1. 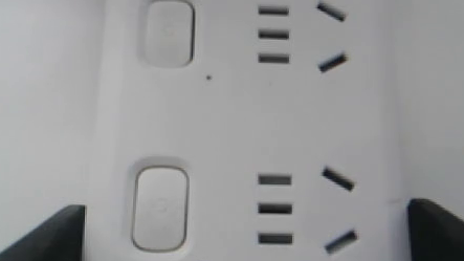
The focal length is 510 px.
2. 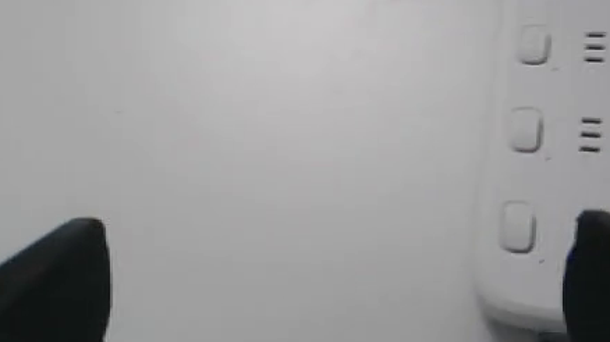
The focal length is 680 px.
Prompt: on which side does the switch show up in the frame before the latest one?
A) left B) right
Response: A

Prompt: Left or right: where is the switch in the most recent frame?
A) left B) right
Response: B

